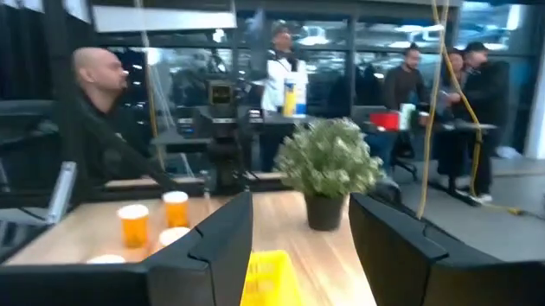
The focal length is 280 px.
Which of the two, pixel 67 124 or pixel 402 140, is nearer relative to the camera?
pixel 67 124

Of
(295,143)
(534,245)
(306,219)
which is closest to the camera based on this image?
(295,143)

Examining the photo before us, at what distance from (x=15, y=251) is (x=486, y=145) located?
129.80 inches

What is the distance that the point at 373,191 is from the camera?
72.3 centimetres

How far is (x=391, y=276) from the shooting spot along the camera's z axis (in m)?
0.074

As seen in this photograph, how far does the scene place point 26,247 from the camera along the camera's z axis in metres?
0.506

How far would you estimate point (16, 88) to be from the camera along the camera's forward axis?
6.154 feet

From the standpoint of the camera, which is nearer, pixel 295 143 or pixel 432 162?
pixel 295 143

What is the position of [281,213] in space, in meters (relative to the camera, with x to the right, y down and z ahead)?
(0.021, 0.140, 0.644)

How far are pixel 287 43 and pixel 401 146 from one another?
1819mm

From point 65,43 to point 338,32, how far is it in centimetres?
325.6

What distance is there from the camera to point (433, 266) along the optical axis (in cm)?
5.7

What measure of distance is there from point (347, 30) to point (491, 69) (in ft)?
5.185

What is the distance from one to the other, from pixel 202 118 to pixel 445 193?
10.820 ft

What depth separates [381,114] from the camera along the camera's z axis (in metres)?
2.578

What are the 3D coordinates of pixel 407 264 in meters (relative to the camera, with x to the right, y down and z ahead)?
(0.032, 0.027, 0.066)

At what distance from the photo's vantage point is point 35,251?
19.43 inches

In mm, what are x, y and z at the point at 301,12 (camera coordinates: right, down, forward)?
(341, -1648, 3283)

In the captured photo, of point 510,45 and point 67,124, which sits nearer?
point 67,124

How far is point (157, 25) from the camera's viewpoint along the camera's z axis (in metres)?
2.927

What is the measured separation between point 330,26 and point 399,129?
1600 mm

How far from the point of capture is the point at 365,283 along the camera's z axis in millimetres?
404

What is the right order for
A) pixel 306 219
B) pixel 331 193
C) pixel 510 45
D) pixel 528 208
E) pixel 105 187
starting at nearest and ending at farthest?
pixel 331 193 → pixel 306 219 → pixel 105 187 → pixel 528 208 → pixel 510 45
